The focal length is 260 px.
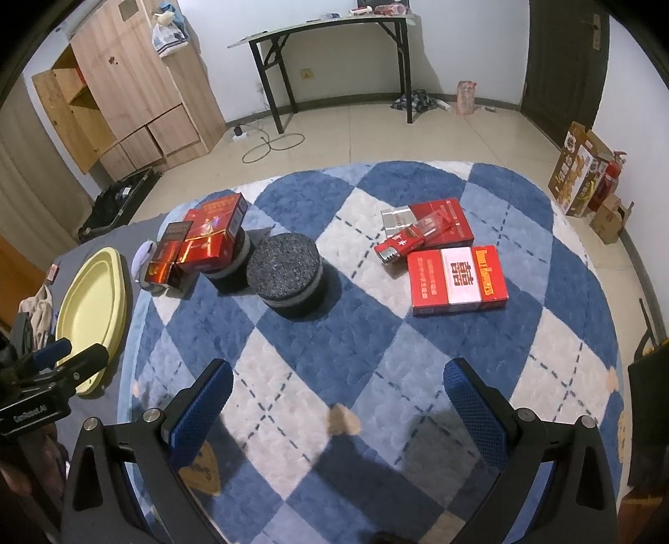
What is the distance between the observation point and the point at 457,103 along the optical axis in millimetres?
1423

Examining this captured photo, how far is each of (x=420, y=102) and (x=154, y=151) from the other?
2.059 metres

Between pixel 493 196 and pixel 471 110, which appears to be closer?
pixel 493 196

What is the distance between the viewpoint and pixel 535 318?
8.00 inches

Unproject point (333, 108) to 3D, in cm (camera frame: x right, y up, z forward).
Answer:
(1.4, 140.6, 169.0)

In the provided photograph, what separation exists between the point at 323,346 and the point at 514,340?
0.189m

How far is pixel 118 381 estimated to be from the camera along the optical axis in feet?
0.920

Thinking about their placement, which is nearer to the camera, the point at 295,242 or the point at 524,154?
the point at 295,242

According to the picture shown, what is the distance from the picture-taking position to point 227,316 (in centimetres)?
28.8

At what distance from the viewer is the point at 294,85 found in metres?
1.574

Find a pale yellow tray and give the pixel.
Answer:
[90,301]

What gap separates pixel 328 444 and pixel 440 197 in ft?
1.008

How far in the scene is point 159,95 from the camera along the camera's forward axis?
3.611 ft

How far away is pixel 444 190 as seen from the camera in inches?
11.96

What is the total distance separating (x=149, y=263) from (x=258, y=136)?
1.727m

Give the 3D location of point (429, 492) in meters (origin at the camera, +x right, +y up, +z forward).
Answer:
(0.085, -0.178, 0.162)

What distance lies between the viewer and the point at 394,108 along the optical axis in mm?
1571

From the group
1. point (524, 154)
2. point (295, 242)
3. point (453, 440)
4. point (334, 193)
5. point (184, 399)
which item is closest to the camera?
point (184, 399)
